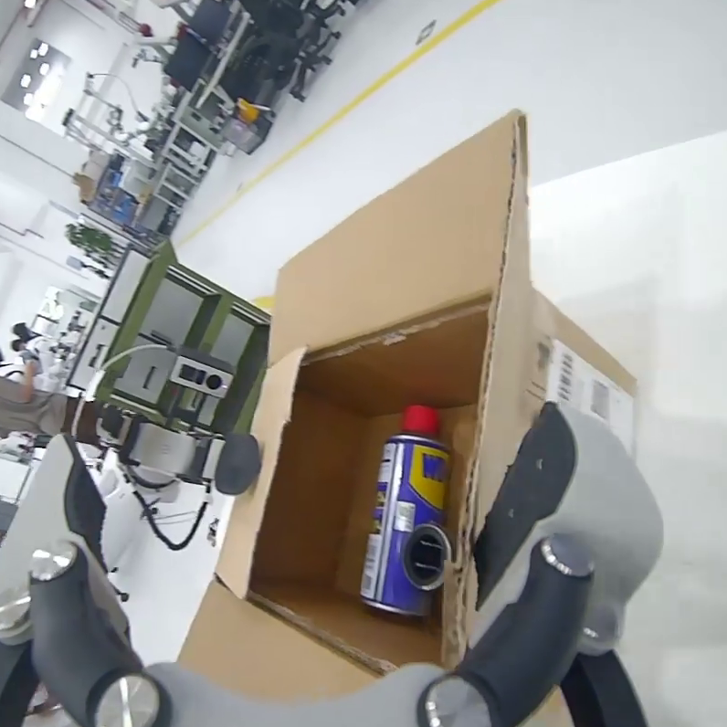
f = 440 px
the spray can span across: 62 mm
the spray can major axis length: 194 mm
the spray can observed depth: 388 mm
